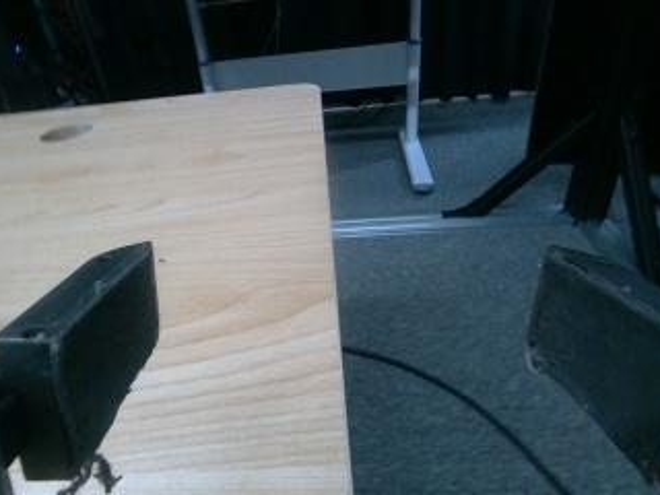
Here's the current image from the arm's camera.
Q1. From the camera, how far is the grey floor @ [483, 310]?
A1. 1065 mm

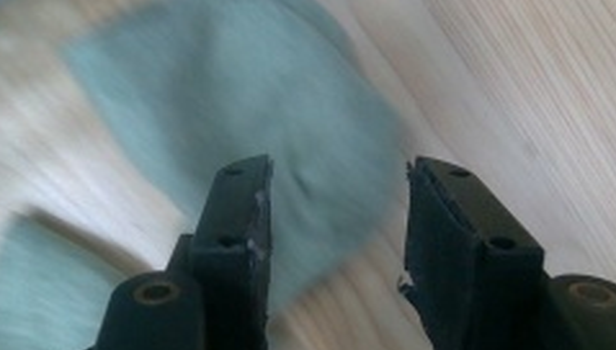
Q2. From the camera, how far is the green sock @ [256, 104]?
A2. 163 mm

